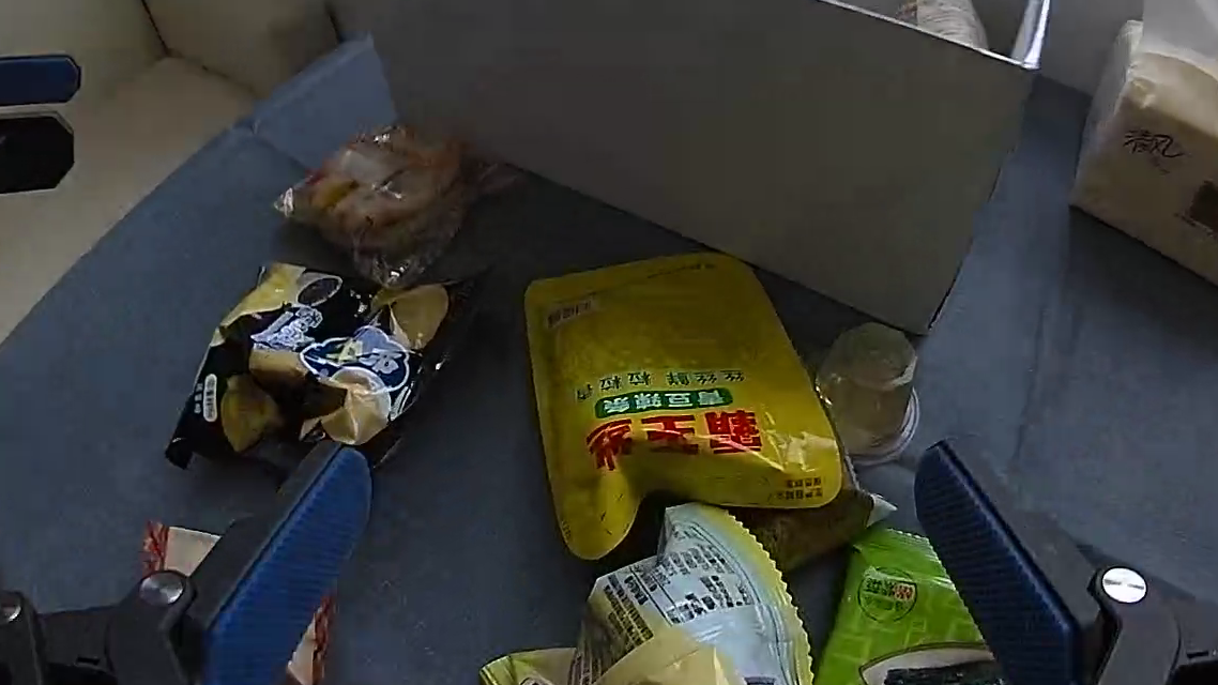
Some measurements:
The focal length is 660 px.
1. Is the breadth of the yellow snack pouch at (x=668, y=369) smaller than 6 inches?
yes
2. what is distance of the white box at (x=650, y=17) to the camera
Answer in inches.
about 7.9 inches
